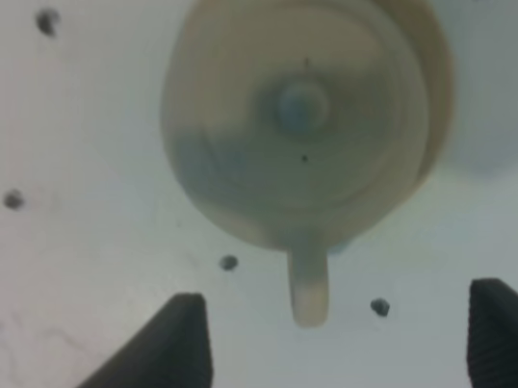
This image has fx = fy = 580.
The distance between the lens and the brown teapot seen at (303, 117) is 22.4cm.
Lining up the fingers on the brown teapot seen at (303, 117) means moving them 0.1cm to the left and 0.5cm up.
